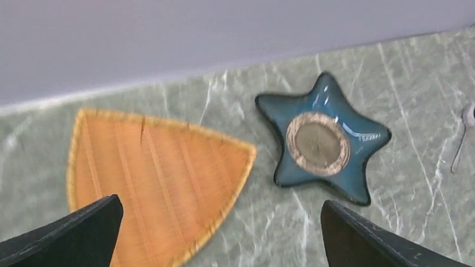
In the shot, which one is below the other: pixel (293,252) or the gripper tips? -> Pixel (293,252)
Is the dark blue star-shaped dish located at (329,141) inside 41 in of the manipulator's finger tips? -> Yes
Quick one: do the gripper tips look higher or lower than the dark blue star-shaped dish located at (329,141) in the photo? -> Lower
